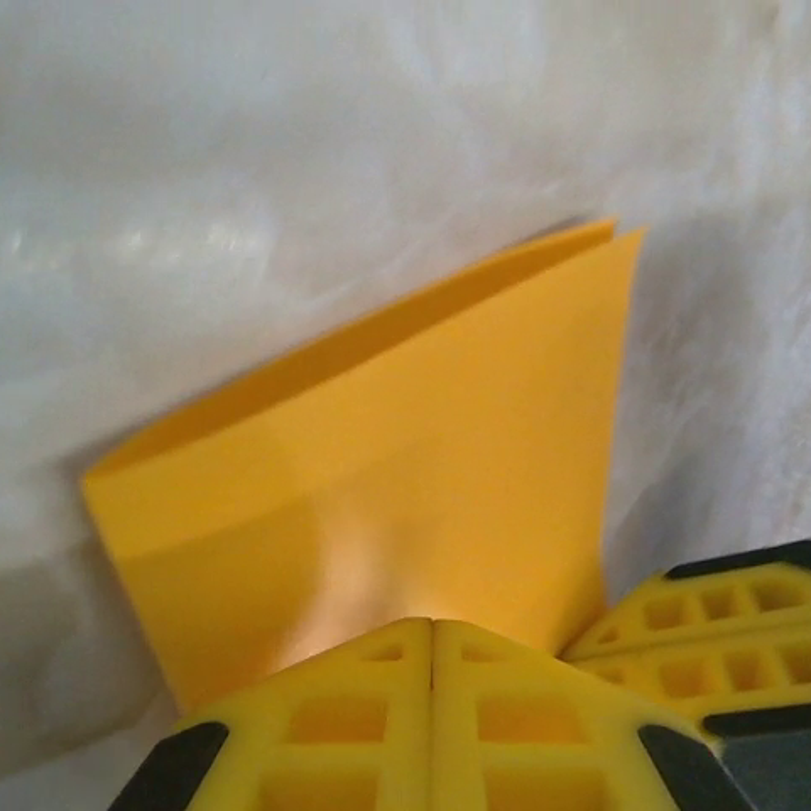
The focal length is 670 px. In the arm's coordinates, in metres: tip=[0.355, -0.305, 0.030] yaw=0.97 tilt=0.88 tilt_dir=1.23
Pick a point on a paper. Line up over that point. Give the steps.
Paper: at (404, 457)
Spot straight below the gripper: (386, 629)
Gap right in the image: about 0.004 m
Gap up in the image: about 0.027 m
Image right, in the arm's axes = (cos(yaw), sin(yaw)) = (cos(0.97), sin(0.97)) = (0.565, 0.825)
Image up, in the arm's axes = (-sin(yaw), cos(yaw)) = (-0.825, 0.565)
Move = gap right * image right + gap up * image up = 0.004 * (0.565, 0.825) + 0.027 * (-0.825, 0.565) = (-0.020, 0.019) m
New position = tip + move = (0.355, -0.305) + (-0.020, 0.019) = (0.335, -0.286) m
Length of the move = sqrt((-0.020)^2 + 0.019^2) = 0.028 m
Lined up before the move (within 0.02 m)? 0.028 >= 0.02, so no
